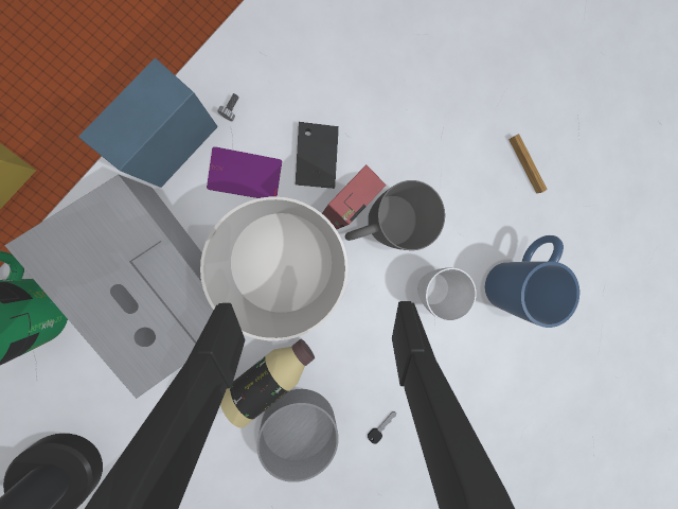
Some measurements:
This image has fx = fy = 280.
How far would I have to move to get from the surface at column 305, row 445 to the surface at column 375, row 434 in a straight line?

around 9.7 cm

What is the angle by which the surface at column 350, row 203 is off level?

around 0 deg

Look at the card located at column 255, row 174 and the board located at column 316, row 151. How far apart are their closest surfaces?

around 1.8 cm

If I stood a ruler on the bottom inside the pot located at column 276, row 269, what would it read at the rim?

around 9.0 cm

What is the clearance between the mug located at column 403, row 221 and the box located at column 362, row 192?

around 0.8 cm

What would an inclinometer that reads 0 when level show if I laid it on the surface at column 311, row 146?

around 0 deg

